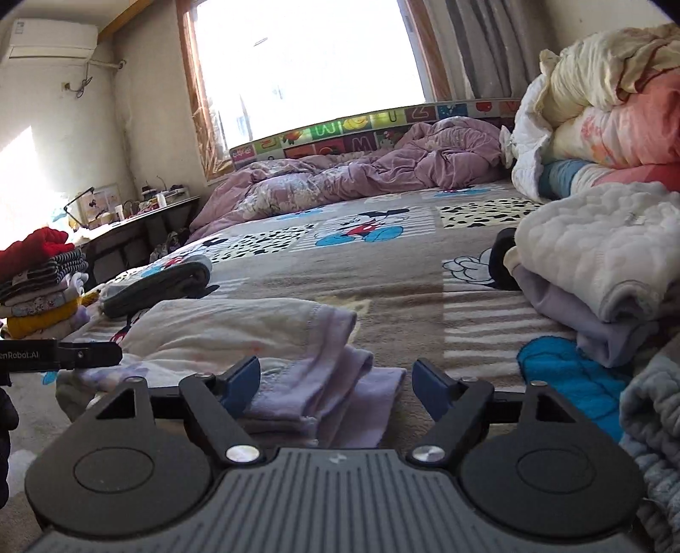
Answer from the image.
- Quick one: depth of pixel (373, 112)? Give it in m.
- 1.45 m.
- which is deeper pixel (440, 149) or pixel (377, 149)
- Pixel (377, 149).
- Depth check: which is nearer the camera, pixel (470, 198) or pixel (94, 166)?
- Pixel (470, 198).
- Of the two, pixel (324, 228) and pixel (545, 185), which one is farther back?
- Pixel (324, 228).
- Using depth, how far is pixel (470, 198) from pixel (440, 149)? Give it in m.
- 0.49 m.
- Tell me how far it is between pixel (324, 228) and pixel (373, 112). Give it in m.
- 1.00 m.
